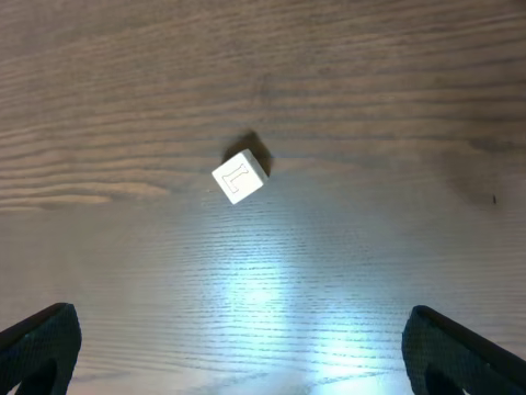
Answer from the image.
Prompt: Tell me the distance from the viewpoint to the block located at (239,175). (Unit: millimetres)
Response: 270

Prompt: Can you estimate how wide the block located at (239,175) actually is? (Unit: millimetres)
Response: 35

